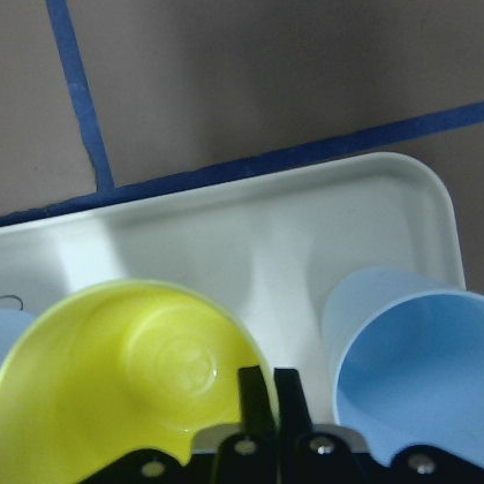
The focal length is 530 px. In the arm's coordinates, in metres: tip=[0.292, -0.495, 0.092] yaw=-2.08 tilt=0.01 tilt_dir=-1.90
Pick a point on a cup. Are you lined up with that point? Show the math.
Cup: at (435, 365)
Going straight down, the gripper lands at: (252, 304)
Gap right in the image ≈ 0.081 m
Gap up in the image ≈ -0.024 m
Image right, in the arm's axes = (cos(yaw), sin(yaw)) = (cos(-2.08), sin(-2.08)) = (-0.487, -0.873)
Image up, in the arm's axes = (-sin(yaw), cos(yaw)) = (0.873, -0.487)
Move = gap right × image right + gap up × image up = 0.081 × (-0.487, -0.873) + (-0.024) × (0.873, -0.487) = (-0.060, -0.059) m
New position = tip + move = (0.292, -0.495) + (-0.060, -0.059) = (0.232, -0.554) m
Length of the move = √((-0.060)² + (-0.059)²) = 0.084 m
Lined up (within 0.02 m)? 0.084 ≥ 0.02, so no
